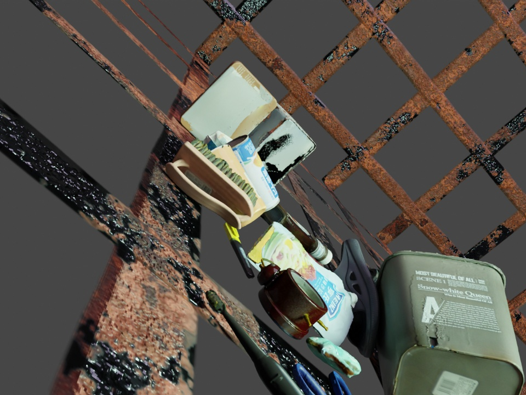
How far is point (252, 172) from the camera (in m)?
0.869
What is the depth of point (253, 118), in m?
1.035
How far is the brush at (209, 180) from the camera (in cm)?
74.4
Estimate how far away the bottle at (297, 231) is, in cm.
104.8
